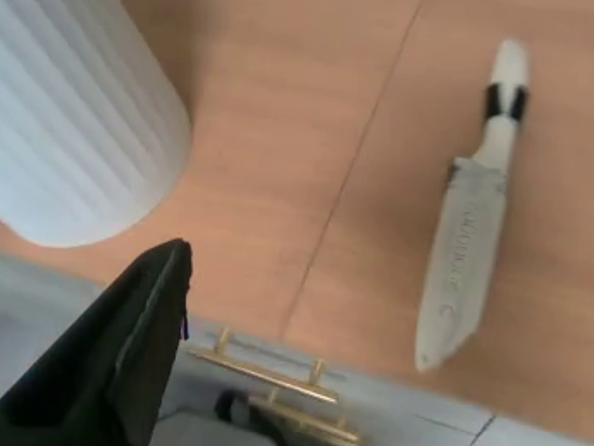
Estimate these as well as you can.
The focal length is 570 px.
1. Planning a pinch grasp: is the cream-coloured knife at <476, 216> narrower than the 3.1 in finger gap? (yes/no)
Yes
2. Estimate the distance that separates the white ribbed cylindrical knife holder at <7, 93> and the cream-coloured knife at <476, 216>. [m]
I get 0.28 m.
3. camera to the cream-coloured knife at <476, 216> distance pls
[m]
0.39 m from the camera.
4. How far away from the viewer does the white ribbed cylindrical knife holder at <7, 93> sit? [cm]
Roughly 29 cm from the viewpoint.
